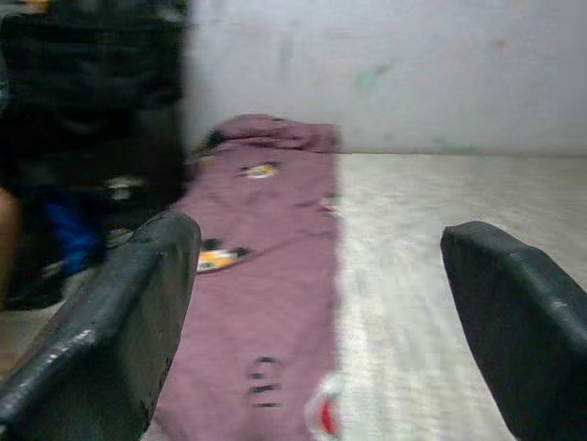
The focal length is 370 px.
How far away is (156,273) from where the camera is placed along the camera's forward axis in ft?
0.229

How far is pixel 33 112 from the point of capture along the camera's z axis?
0.973 meters

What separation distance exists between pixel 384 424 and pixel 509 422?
45.7 centimetres

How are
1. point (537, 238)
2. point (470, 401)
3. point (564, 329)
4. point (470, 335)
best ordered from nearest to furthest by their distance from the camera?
1. point (564, 329)
2. point (470, 335)
3. point (470, 401)
4. point (537, 238)

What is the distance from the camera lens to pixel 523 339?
6.8 cm

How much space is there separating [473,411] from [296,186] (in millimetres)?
699

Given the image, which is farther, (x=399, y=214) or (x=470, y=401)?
(x=399, y=214)

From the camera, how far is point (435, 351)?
1.885ft

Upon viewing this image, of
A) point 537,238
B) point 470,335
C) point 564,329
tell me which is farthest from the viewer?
point 537,238

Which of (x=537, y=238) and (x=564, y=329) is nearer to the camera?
(x=564, y=329)

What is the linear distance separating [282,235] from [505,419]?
30.20 inches

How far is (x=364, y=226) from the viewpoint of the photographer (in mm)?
913

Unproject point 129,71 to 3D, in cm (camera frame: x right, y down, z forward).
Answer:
(-41.0, -36.5, 93.0)

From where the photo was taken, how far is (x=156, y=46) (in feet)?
3.076

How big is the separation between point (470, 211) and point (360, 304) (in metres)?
0.498

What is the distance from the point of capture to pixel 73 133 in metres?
1.025

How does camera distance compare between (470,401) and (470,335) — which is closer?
(470,335)

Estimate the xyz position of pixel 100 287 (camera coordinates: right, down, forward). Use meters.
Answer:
(-0.033, 0.012, 0.063)

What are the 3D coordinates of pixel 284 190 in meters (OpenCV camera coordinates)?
(-0.026, -0.074, 1.031)

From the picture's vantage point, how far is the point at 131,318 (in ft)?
0.202

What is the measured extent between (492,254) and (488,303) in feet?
0.036

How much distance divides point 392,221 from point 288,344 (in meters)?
0.490

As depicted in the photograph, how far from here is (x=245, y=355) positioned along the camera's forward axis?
1.786 ft
